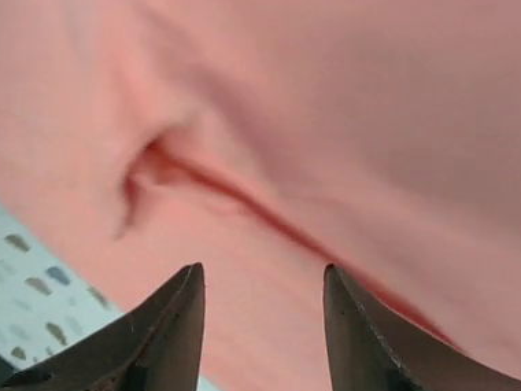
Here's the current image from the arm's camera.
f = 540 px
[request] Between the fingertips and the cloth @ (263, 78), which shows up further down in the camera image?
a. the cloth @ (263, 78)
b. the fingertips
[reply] b. the fingertips
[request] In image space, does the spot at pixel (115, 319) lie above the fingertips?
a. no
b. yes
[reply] a. no
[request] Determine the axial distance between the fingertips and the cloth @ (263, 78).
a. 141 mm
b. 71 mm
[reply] b. 71 mm
